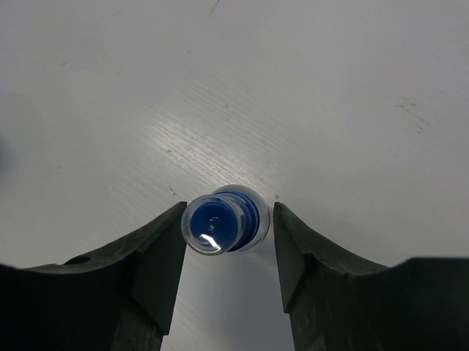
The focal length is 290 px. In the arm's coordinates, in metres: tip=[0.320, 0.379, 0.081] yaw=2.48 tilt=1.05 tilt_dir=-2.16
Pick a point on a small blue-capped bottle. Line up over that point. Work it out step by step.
Small blue-capped bottle: pixel (220, 226)
Spot straight below the gripper: (229, 210)
Error right in the picture ~ 0.009 m, after correcting for the viewing angle (in raw pixels, the point is left of the landing spot)
Error up in the picture ~ -0.008 m
Picture right, in the arm's axes = (cos(yaw), sin(yaw)) = (cos(2.48), sin(2.48)) = (-0.789, 0.614)
Picture up, in the arm's axes = (-sin(yaw), cos(yaw)) = (-0.614, -0.789)
Move = error right * picture right + error up * picture up = 0.009 * (-0.789, 0.614) + (-0.008) * (-0.614, -0.789) = (-0.002, 0.012) m
Goal = tip + move = (0.320, 0.379) + (-0.002, 0.012) = (0.318, 0.391) m
Length of the move = sqrt((-0.002)**2 + 0.012**2) = 0.012 m
Lined up already (within 0.02 m)? 0.012 < 0.02, so yes
